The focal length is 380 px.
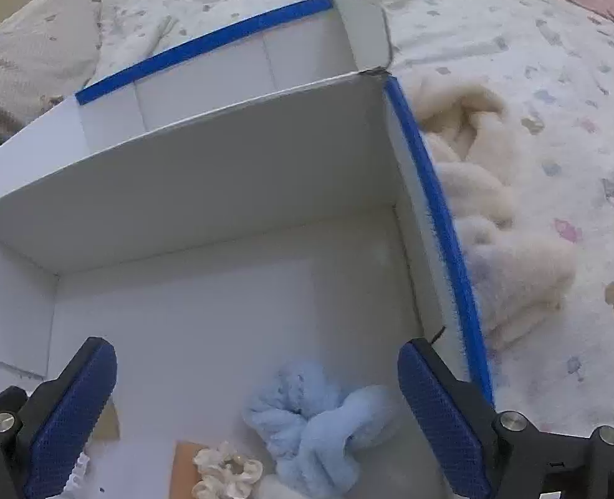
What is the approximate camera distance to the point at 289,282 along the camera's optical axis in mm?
272

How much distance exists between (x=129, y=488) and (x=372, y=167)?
0.941 ft

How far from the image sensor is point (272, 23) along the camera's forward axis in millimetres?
364

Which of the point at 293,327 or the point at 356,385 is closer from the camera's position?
the point at 356,385

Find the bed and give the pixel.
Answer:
(606, 156)

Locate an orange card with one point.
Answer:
(185,480)

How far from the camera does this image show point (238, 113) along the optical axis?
0.190 m

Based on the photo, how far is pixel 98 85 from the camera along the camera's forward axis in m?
0.397

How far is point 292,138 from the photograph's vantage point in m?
0.211

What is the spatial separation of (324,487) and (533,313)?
0.168 meters

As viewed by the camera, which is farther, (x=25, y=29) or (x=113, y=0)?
(x=113, y=0)

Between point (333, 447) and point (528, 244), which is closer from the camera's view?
point (333, 447)

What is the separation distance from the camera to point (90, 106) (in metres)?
0.405

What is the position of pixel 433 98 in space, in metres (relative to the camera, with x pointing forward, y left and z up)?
(0.317, -0.118, 0.135)

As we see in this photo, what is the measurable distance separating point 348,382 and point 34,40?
0.810 metres

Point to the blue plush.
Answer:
(313,436)

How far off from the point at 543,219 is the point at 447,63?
29.9cm

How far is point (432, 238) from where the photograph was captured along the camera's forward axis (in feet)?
0.484

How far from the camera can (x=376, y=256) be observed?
265 mm

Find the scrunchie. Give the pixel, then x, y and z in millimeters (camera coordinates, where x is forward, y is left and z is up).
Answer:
(222, 483), at (192, 45, -138)

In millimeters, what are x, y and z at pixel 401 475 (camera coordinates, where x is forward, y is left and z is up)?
(198, -60, -135)

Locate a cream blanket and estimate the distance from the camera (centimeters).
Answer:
(481, 206), 24.5 centimeters
